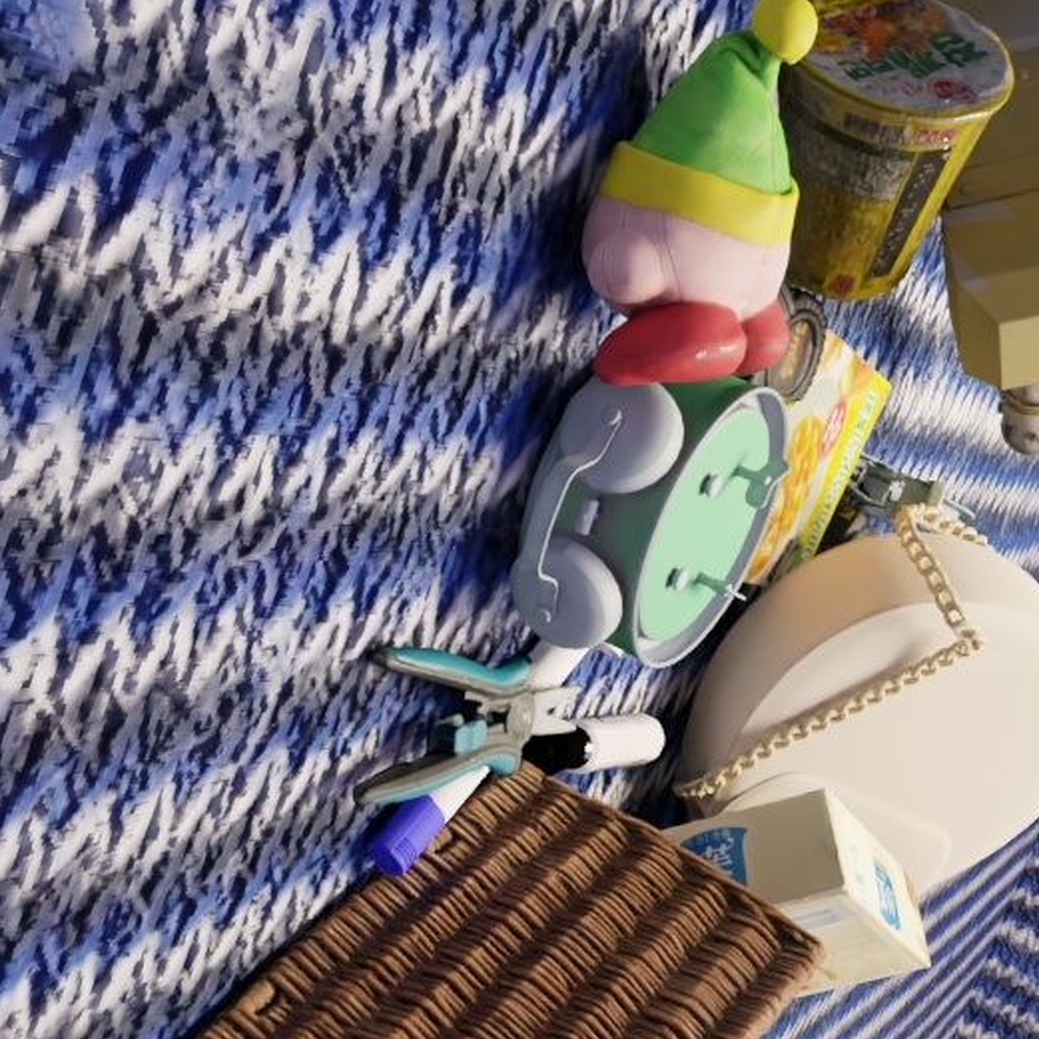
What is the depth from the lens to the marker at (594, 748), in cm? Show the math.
Edge pixels: (523, 753), (665, 736)
Physical span across the line of sight: about 6.7 cm
Span in the image = sqrt((665 - 523)^2 + (753 - 736)^2) = 143 px
Focal length: about 1830 px
Distance = focal length * physical span / span in the image = 1830 * 6.7 / 143 = 85.7 cm
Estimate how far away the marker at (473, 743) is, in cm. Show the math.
Edge pixels: (401, 646), (401, 875)
Physical span across the line of sight: about 9.4 cm
Span in the image = 875 - 646 = 229 px
Distance = focal length * physical span / span in the image = 1830 * 9.4 / 229 = 75.1 cm
